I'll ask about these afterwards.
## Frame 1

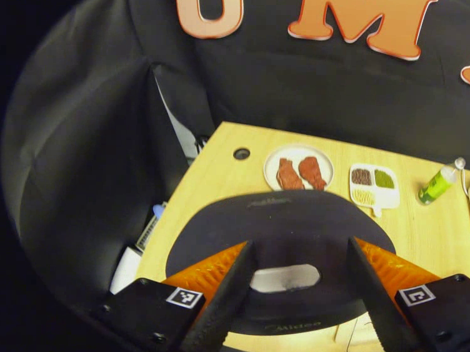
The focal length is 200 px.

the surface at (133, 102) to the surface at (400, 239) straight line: 1.120 m
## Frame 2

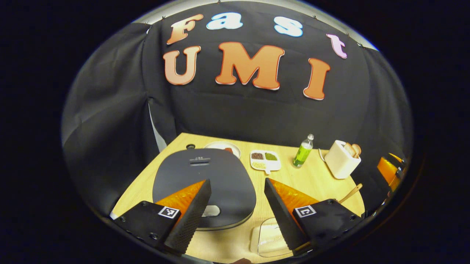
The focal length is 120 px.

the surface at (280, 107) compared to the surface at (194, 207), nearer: the surface at (194, 207)
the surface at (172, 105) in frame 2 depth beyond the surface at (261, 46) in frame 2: 0.337 m
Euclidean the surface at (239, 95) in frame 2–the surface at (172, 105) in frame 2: 0.525 m
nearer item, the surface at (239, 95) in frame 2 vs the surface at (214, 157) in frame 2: the surface at (214, 157) in frame 2
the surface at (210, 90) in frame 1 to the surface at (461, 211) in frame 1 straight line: 1.088 m
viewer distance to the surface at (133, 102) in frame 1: 0.770 m
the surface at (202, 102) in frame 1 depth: 0.940 m
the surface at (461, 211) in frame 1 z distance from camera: 0.317 m
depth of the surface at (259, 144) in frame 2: 0.755 m
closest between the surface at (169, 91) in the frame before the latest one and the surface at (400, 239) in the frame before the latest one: the surface at (400, 239) in the frame before the latest one
